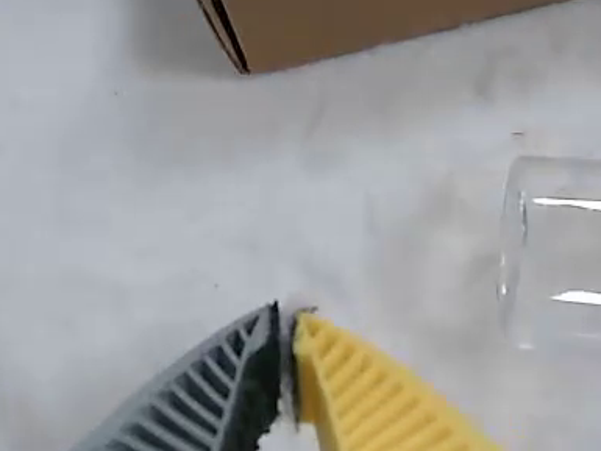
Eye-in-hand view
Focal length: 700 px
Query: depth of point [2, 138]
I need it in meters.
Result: 0.232 meters
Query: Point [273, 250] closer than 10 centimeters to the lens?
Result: no
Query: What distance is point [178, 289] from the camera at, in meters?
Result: 0.195 meters
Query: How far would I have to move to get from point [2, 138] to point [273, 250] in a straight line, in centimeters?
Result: 10.2 centimeters
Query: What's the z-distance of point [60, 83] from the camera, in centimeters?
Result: 23.5 centimeters
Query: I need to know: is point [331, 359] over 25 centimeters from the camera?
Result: no
